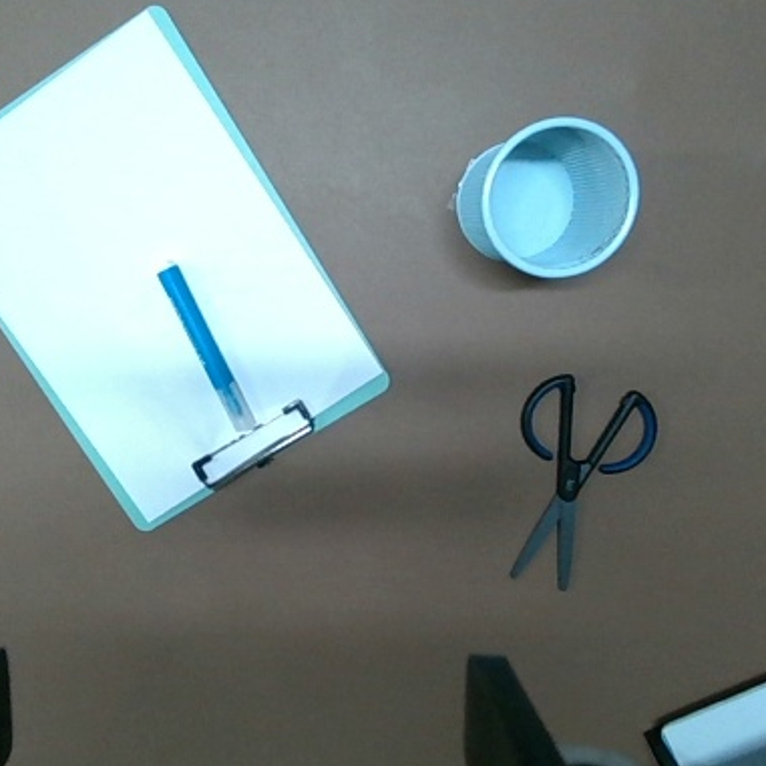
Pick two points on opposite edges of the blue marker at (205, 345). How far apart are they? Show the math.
Real size ≈ 12.9 cm
Edges: (167, 268), (248, 430)
Size in pixels = √((248 − 167)² + (430 − 268)²) = 181 px
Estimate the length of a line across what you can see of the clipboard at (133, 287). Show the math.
Real size ≈ 22.0 cm
Edges: (23, 361), (276, 192)
Size in pixels = √((276 − 23)² + (361 − 192)²) = 304 px
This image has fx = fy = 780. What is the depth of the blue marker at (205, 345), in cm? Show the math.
Distance from the camera = focal length × real size / size in pixels = 780 × 12.9 / 181 = 55.6 cm
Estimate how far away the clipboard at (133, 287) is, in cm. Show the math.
Distance from the camera = focal length × real size / size in pixels = 780 × 22.0 / 304 = 56.4 cm
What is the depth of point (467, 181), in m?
0.502
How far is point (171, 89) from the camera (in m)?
0.531
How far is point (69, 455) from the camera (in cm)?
58.2
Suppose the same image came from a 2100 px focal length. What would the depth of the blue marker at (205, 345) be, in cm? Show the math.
Distance from the camera = focal length × real size / size in pixels = 2100 × 12.9 / 181 = 149.7 cm
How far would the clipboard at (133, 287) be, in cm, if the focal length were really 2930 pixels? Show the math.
Distance from the camera = focal length × real size / size in pixels = 2930 × 22.0 / 304 = 212.0 cm
